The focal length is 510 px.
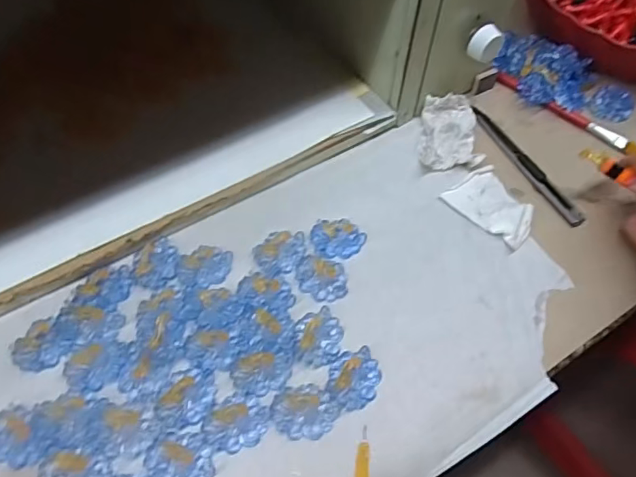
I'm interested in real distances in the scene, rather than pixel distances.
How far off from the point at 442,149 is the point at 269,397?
0.232 meters

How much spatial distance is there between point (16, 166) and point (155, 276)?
0.486 ft

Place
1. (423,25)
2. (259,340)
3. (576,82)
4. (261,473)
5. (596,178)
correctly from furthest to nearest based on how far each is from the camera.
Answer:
(576,82) → (596,178) → (423,25) → (259,340) → (261,473)

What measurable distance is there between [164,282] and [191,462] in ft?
0.382

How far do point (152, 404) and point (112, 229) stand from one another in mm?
124

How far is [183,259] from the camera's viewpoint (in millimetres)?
349

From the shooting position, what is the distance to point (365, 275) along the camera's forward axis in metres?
0.349

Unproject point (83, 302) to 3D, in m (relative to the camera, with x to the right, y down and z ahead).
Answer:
(-0.148, 0.041, 0.322)

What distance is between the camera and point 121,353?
1.017 feet

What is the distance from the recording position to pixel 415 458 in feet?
0.937

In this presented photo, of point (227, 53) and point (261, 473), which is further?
point (227, 53)

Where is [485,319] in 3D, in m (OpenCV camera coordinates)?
(0.110, 0.053, 0.333)

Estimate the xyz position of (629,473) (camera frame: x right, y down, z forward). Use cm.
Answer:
(52.9, 40.0, 86.4)

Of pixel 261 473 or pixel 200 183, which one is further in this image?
pixel 200 183

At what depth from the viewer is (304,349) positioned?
31.3cm

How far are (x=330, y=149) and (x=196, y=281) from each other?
5.60 inches

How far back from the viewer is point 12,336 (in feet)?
1.026

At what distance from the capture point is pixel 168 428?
0.288m

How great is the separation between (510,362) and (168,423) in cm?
20.9

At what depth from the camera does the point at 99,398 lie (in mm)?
296

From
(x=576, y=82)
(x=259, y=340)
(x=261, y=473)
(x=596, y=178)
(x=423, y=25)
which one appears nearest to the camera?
(x=261, y=473)

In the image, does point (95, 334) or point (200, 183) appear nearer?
point (95, 334)

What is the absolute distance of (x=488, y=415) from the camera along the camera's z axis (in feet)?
0.989
